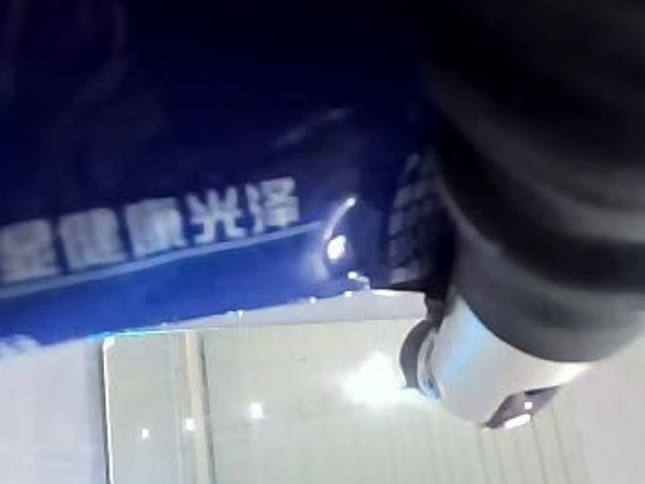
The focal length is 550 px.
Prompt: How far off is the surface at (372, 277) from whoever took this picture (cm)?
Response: approximately 8 centimetres

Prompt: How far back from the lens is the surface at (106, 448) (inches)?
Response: approximately 16 inches

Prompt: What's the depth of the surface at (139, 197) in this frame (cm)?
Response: approximately 8 centimetres

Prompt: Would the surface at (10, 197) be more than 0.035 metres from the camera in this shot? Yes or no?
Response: yes

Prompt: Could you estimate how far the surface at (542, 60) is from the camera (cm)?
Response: approximately 6 centimetres

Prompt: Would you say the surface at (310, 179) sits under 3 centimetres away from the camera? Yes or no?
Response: no

